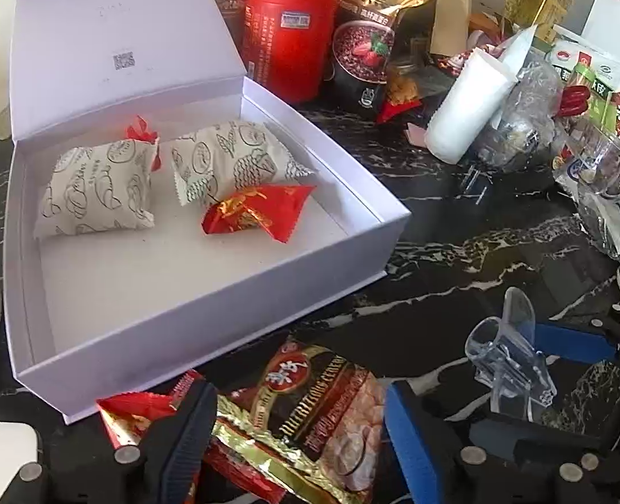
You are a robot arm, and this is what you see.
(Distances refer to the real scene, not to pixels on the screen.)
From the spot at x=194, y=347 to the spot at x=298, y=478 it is 83 millimeters.
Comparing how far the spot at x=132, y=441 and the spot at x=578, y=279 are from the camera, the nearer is the spot at x=132, y=441.
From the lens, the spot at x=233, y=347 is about 188 millimeters away.
